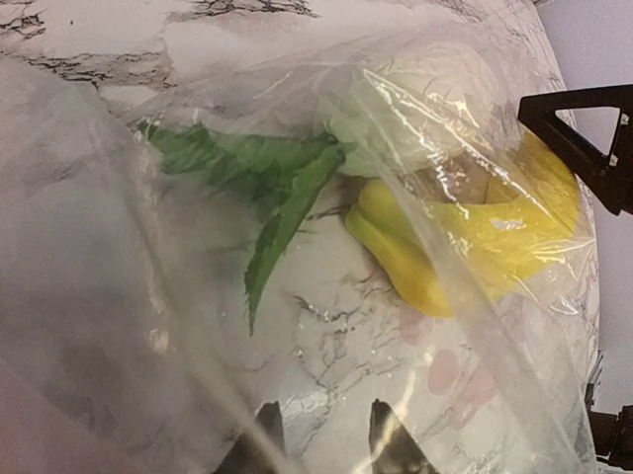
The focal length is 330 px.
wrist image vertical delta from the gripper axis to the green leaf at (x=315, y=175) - up by 62 millimetres
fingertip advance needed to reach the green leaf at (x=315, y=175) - 51 millimetres
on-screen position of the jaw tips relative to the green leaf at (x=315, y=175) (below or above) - below
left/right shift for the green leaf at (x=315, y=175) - left by 4 millimetres
